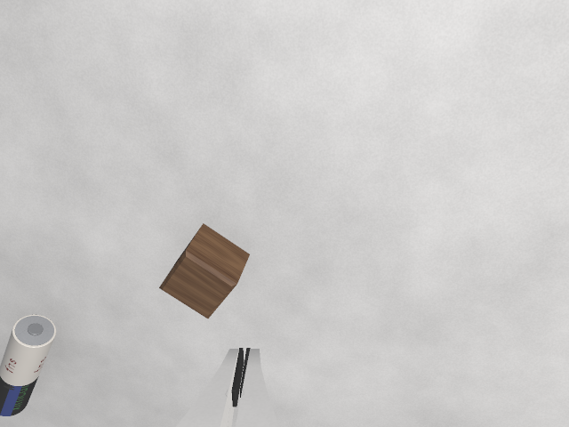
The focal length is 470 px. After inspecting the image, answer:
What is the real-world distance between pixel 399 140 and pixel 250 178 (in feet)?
0.204

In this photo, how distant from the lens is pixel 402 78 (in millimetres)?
167

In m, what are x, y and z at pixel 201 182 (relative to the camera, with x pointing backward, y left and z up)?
(-0.201, 0.036, 0.013)

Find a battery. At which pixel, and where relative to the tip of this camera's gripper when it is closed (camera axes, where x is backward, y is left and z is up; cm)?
(24, 361), offset (-10.1, 12.5, -3.4)

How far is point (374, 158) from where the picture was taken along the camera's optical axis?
0.599 feet

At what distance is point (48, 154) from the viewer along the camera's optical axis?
0.207 meters

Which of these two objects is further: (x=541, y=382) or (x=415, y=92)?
(x=541, y=382)

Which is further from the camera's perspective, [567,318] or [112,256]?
[112,256]

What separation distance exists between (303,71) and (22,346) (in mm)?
198

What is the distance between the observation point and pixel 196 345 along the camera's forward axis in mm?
248

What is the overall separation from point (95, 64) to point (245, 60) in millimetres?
61

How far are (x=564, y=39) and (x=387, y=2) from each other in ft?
0.193

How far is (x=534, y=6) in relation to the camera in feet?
0.490

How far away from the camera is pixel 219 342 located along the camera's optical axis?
0.802 ft

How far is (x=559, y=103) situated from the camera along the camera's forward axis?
0.162 metres

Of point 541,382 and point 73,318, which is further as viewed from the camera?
point 73,318

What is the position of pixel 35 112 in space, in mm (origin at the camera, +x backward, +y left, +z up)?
(-198, 106, 43)

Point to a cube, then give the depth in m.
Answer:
(205, 271), 0.191 m

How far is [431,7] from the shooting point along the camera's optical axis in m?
0.154
